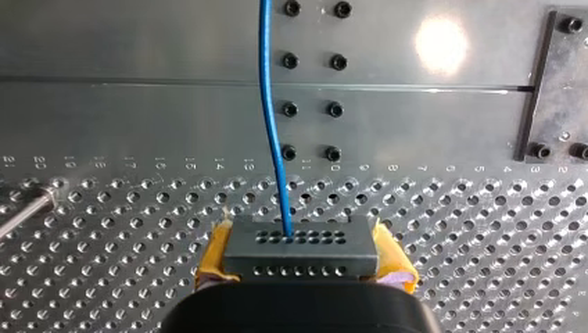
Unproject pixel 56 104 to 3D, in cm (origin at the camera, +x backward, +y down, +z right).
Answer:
(-26.8, -4.7, -15.3)

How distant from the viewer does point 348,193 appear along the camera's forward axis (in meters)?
0.296

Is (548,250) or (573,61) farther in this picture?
(548,250)

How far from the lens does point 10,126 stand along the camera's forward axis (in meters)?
0.272

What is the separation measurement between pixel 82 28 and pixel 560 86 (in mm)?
301

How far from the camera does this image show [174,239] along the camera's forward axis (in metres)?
0.305

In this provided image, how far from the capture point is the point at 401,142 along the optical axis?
284 millimetres

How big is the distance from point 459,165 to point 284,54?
0.142 m

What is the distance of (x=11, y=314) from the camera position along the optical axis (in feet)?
1.056

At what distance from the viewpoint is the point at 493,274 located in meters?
0.324

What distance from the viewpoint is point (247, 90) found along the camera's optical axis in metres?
0.269

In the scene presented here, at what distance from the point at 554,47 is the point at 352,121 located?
0.131 meters

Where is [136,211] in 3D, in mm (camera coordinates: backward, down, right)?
(-296, 24, -113)

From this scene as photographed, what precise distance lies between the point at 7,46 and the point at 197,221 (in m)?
0.161

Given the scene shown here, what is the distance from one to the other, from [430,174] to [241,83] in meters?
0.144

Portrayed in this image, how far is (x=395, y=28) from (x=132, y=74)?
166mm

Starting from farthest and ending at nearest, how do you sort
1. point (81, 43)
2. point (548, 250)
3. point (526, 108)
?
point (548, 250) → point (526, 108) → point (81, 43)

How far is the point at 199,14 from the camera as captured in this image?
0.826 ft

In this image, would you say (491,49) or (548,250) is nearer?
(491,49)

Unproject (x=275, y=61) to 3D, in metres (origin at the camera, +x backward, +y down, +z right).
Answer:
(-0.263, -0.073, -0.013)

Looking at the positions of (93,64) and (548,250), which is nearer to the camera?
(93,64)

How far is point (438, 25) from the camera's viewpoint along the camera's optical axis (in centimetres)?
25.8

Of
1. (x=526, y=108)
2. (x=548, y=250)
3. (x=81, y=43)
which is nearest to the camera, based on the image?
(x=81, y=43)
